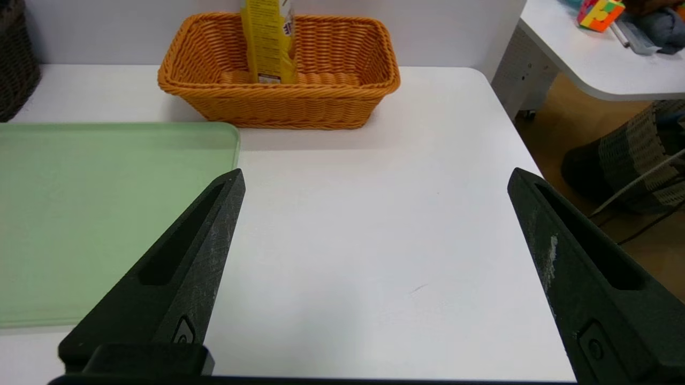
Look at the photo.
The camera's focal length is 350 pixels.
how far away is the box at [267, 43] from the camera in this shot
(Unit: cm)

42.2 centimetres

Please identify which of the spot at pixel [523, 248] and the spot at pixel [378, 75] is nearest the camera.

The spot at pixel [523, 248]

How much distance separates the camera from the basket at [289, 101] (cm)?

42.6 centimetres

